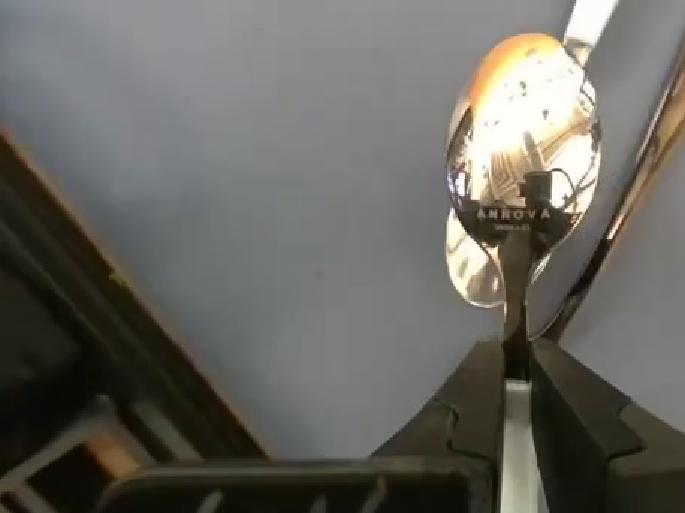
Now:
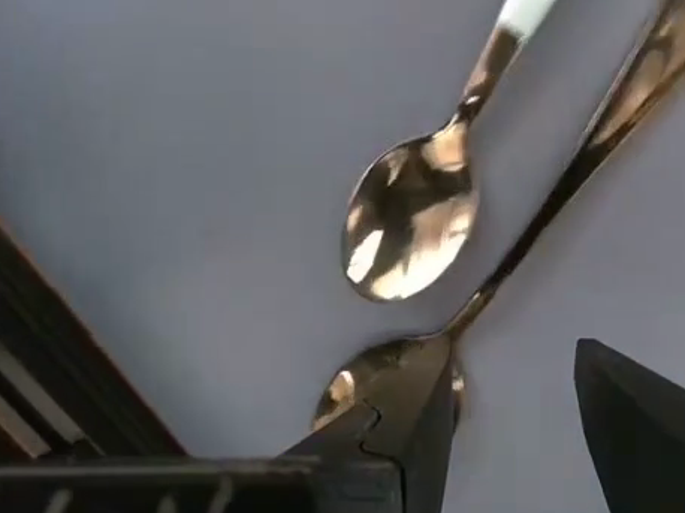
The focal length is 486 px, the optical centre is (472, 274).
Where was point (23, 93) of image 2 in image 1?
[153, 176]
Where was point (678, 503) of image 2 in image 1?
on the gripper
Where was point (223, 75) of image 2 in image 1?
[321, 130]
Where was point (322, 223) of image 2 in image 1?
[416, 249]
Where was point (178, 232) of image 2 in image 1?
[285, 279]
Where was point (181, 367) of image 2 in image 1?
[290, 412]
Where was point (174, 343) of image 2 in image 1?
[283, 389]
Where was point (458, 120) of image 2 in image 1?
moved
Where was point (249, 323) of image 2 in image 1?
[353, 358]
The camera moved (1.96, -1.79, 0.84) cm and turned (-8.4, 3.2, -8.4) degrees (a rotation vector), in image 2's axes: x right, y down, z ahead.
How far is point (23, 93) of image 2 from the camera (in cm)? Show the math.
In image 1: (153, 176)
Lens distortion: small
Without the rotation = (153, 176) rotated by (8.4, -3.2, 8.4) degrees = (120, 41)
Shift in x = 120 − 23 = 97 px
Pixels from centre = 120 − 472 = -352 px
Depth = (focal length × move right − pixels from centre × move ahead) / shift = (486 × 1.96 − (-352) × 0.84) / 97 = (952.56 − (-295.68)) / 97 = 1248.24 / 97 = 12.9 cm
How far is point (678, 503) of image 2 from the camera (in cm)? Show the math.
In image 1: it moves with the camera, so can't triangulate
Depth by eye ≈ 6.4 cm
